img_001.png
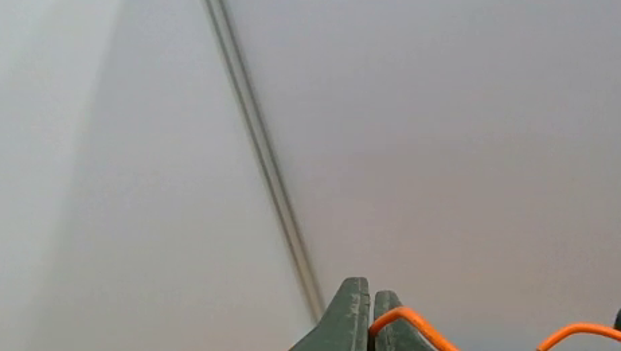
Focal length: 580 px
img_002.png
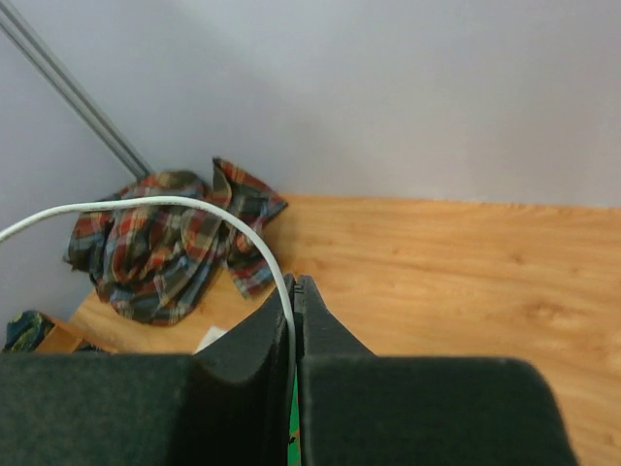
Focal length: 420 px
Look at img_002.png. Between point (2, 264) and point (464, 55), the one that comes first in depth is point (464, 55).
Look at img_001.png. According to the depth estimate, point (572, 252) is 87.7 cm from the camera.
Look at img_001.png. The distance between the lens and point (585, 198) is 83.7 cm.
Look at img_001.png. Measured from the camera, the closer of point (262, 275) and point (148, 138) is point (148, 138).
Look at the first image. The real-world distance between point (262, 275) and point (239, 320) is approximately 9.8 cm.
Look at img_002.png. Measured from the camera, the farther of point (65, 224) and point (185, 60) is point (65, 224).
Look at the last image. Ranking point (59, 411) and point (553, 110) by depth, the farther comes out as point (553, 110).
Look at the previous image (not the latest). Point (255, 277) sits 108.8 cm from the camera.
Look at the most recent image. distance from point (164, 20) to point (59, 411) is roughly 61.9 cm
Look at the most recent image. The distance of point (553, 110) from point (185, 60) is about 47.3 cm.
